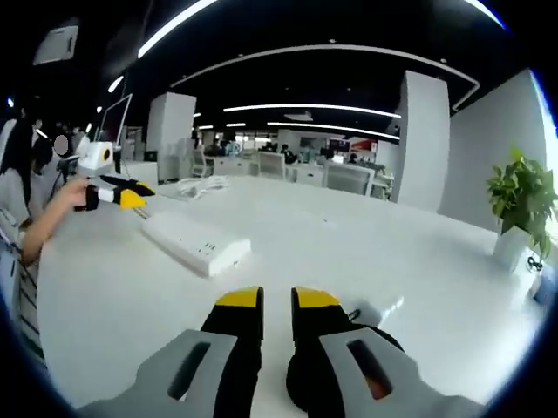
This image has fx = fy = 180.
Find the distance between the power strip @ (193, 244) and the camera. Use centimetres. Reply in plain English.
Looking through the camera, the power strip @ (193, 244) is about 25.0 centimetres away.
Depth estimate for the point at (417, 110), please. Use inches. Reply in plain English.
The z-distance from the camera to the point at (417, 110) is 70.7 inches.
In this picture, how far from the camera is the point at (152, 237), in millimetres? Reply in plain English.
Looking through the camera, the point at (152, 237) is about 291 millimetres away.
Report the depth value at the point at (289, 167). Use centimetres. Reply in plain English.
From the viewpoint of this photo, the point at (289, 167) is 242.2 centimetres away.
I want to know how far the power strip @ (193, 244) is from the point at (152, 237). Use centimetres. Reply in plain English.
Between the power strip @ (193, 244) and the point at (152, 237), the distance is 12.3 centimetres.
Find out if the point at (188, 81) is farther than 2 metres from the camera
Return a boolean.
true
